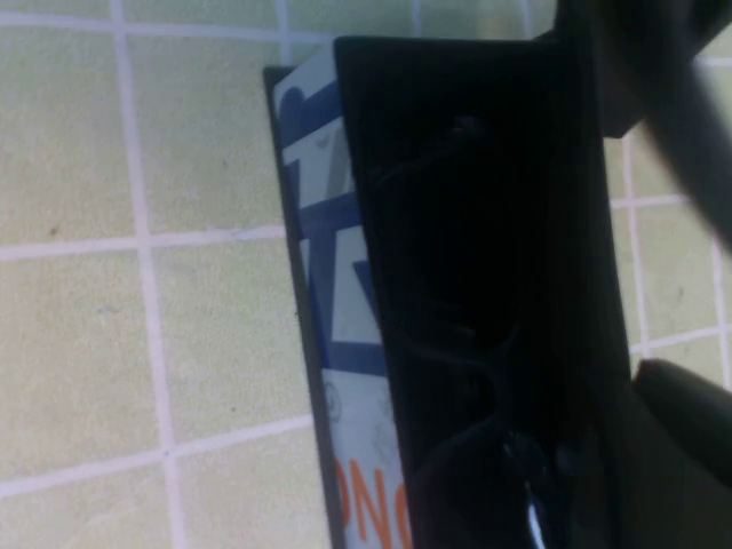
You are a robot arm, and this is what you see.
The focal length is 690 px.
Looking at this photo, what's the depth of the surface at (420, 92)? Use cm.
The surface at (420, 92) sits about 14.9 centimeters away.
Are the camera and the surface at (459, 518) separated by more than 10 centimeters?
Yes.
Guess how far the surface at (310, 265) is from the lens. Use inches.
It's roughly 6.6 inches from the lens.
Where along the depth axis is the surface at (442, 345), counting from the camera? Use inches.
The camera is 5.8 inches from the surface at (442, 345).
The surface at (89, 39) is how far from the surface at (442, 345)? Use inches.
Close to 4.0 inches.
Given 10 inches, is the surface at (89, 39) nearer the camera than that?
Yes.
